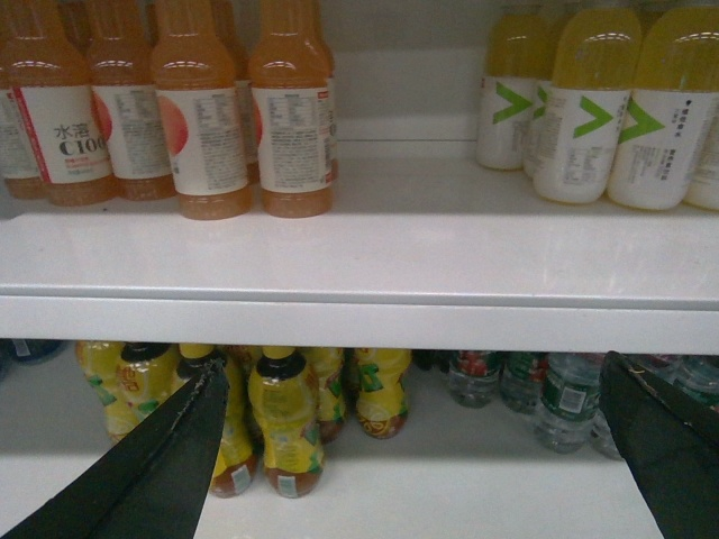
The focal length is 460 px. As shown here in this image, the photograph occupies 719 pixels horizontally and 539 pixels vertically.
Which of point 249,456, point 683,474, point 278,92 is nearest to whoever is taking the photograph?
point 683,474

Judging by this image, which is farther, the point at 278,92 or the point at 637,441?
the point at 278,92

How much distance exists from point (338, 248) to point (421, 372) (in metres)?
0.375

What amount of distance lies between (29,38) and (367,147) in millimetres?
341

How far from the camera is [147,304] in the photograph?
286mm

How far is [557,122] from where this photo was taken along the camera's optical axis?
392 mm

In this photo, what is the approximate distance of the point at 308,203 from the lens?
388 millimetres

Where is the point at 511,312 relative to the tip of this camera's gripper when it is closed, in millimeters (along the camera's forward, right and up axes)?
(179, 79, 3)

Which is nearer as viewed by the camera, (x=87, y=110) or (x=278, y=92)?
(x=278, y=92)

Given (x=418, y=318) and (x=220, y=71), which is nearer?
(x=418, y=318)

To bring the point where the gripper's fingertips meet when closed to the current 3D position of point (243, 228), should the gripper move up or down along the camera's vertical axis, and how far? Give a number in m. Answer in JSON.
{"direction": "up", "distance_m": 0.067}

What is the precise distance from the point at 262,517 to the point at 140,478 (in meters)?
0.470

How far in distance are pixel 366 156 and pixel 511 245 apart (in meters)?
0.284

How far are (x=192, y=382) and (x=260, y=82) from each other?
1.043ft

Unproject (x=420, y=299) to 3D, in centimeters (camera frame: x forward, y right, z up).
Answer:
(28.3, 3.2, -1.1)

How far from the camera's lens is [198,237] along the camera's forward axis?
356 millimetres

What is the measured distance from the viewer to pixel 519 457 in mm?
540

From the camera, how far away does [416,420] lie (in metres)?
0.588

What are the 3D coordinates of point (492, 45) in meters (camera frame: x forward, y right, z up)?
(0.472, 0.129, 0.249)

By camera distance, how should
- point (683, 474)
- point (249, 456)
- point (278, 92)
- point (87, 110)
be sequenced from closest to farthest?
point (683, 474) < point (278, 92) < point (87, 110) < point (249, 456)

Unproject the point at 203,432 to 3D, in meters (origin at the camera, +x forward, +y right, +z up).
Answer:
(0.086, -0.031, -0.029)

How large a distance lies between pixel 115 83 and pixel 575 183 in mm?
413

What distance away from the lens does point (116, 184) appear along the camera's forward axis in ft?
1.440

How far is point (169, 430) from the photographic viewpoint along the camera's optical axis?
0.075m

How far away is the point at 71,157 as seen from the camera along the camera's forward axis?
402 millimetres

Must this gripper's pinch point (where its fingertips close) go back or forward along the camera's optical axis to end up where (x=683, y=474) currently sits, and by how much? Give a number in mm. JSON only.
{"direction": "back", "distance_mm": 22}

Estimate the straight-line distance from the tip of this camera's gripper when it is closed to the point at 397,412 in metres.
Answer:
0.458
